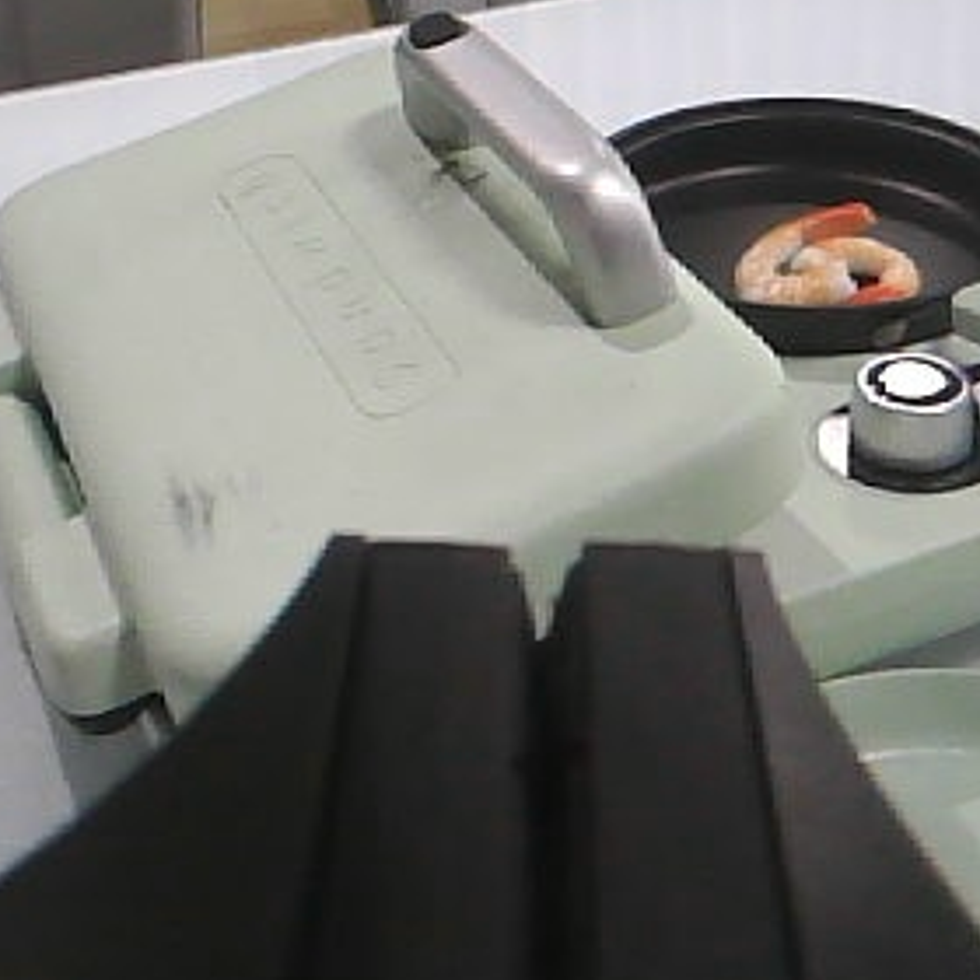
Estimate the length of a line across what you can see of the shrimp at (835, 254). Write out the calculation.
True size ~ 5.4 cm
Edges: (741, 261), (898, 250)
Size in pixels = sqrt((898 - 741)**2 + (261 - 250)**2) = 157 px
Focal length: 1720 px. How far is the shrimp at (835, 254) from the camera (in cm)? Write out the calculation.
Distance = focal length * true size / size in pixels = 1720 * 5.4 / 157 = 59.2 cm
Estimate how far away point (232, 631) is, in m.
0.377
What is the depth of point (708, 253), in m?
0.606
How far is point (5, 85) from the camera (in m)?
1.307
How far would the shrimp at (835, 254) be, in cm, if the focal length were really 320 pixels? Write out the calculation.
Distance = focal length * true size / size in pixels = 320 * 5.4 / 157 = 11.0 cm
